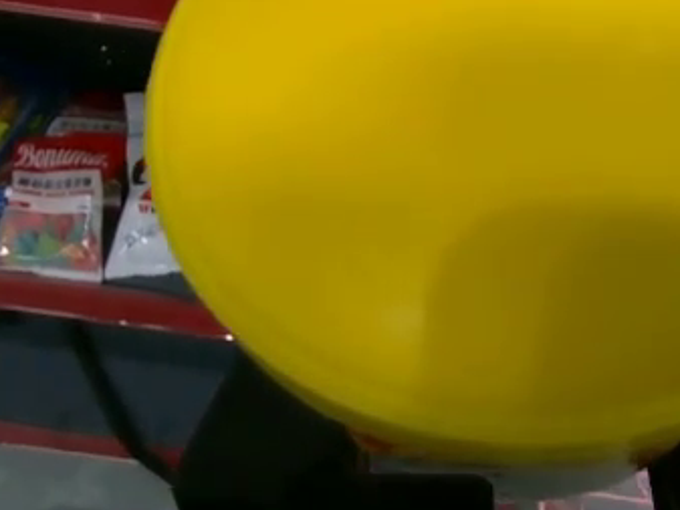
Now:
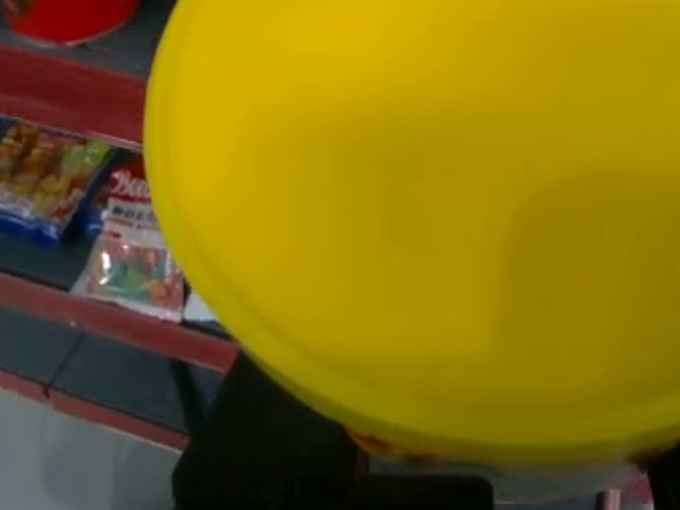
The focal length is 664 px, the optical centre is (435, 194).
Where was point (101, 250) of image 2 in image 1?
[9, 222]
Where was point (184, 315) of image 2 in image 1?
[105, 274]
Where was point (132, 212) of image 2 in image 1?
[39, 182]
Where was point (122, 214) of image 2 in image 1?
[28, 185]
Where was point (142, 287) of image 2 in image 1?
[58, 252]
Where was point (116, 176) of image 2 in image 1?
[19, 151]
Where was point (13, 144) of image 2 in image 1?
out of view
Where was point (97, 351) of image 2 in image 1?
out of view
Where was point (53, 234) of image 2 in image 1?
out of view
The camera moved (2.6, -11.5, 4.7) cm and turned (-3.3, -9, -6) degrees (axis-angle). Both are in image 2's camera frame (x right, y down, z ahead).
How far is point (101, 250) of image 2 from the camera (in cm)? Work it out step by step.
Match in image 1: (9, 222)
Lens distortion: small
With the camera's turn undone = (9, 222) rotated by (3.3, 9, 6) degrees = (145, 147)
Disparity in y = 147 - 250 = -103 px
Pixels from centre = 147 - 194 = -47 px
Depth = (focal length × move down - pixels from centre × move ahead) / disparity = (664 × (-11.5) - (-47) × 4.7) / (-103) = (-7636 - (-220.9)) / (-103) = -7415.1 / (-103) = 72.0 cm
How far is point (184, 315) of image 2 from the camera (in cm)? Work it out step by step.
Match in image 1: (105, 274)
Lens distortion: small
With the camera's turn undone = (105, 274) rotated by (3.3, 9, 6) degrees = (223, 204)
Disparity in y = 204 - 315 = -111 px
Pixels from centre = 204 - 194 = 10 px
Depth = (focal length × move down - pixels from centre × move ahead) / disparity = (664 × (-11.5) - 10 × 4.7) / (-111) = (-7636 - 47) / (-111) = -7683 / (-111) = 69.2 cm
